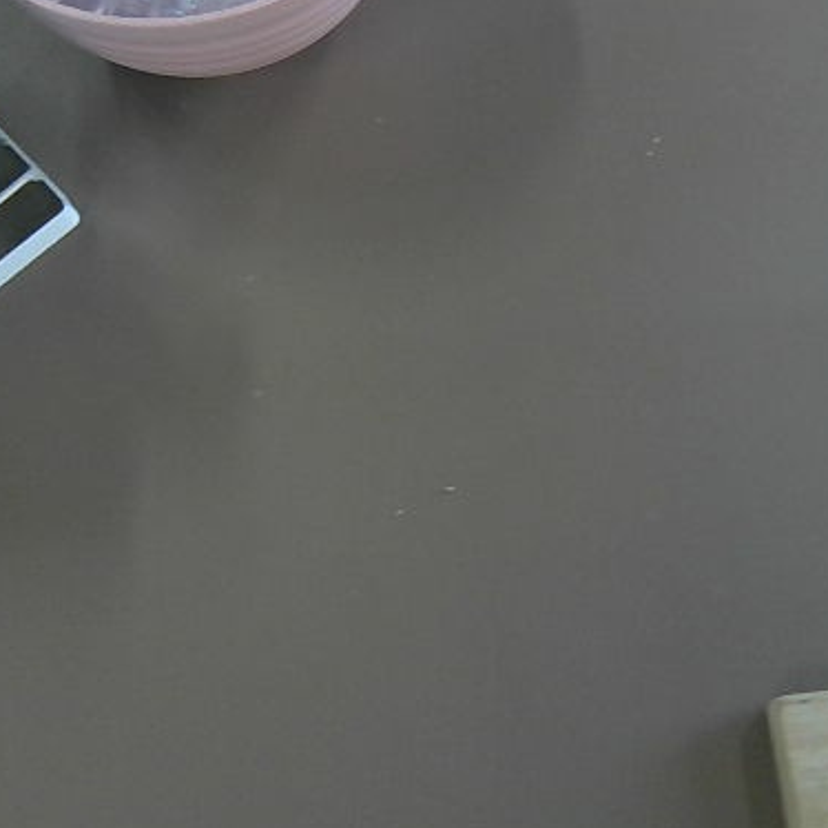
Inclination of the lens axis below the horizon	76°
